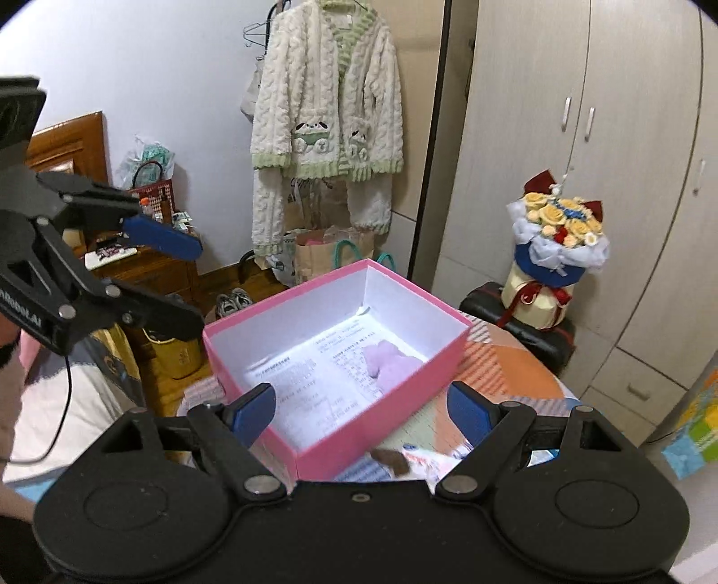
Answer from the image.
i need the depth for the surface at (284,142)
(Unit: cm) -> 92.3cm
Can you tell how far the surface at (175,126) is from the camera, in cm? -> 116.4cm
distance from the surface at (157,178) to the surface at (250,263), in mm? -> 785mm
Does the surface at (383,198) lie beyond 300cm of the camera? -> No
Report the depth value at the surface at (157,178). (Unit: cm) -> 116.4cm
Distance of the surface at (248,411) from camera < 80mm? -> No
